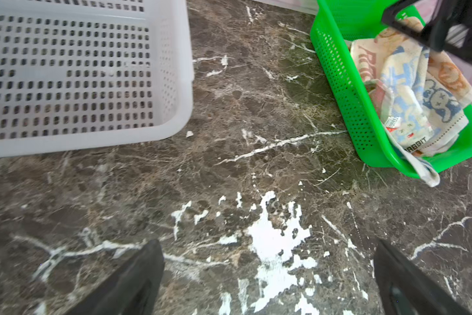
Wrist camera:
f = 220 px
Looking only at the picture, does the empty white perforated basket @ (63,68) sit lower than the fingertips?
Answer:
No.
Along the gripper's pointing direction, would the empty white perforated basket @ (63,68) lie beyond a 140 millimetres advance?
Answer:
Yes.
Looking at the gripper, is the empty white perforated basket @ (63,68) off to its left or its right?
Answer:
Left.
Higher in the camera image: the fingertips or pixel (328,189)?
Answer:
Pixel (328,189).
